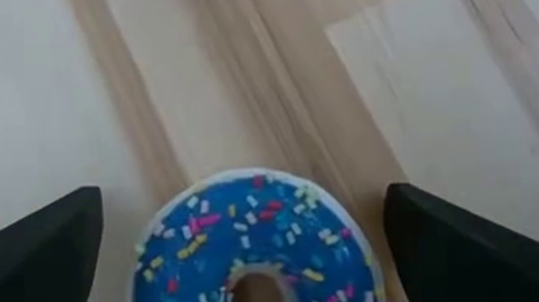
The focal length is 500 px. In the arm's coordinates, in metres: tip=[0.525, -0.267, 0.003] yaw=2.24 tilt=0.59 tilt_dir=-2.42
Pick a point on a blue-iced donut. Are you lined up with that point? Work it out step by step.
Blue-iced donut: pixel (253, 290)
Spot straight below the gripper: (248, 212)
Offset right in the picture ~ -0.001 m
Offset up in the picture ~ -0.014 m
Picture right, in the arm's axes = (cos(yaw), sin(yaw)) = (cos(2.24), sin(2.24)) = (-0.620, 0.784)
Picture up, in the arm's axes = (-sin(yaw), cos(yaw)) = (-0.784, -0.620)
Move = offset right * picture right + offset up * picture up = -0.001 * (-0.620, 0.784) + (-0.014) * (-0.784, -0.620) = (0.012, 0.008) m
Target = tip + move = (0.525, -0.267) + (0.012, 0.008) = (0.537, -0.259) m
Length of the move = sqrt(0.012**2 + 0.008**2) = 0.014 m
Lined up (within 0.02 m)? 0.014 < 0.02, so yes
